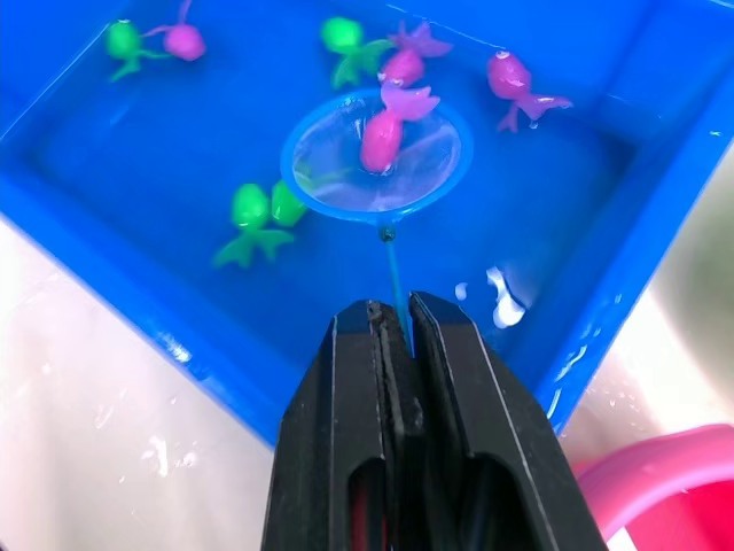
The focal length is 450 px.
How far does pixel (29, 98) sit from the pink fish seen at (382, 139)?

18.9 centimeters

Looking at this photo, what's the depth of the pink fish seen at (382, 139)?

17.5 centimeters

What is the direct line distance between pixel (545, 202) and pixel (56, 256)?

18.9 centimeters

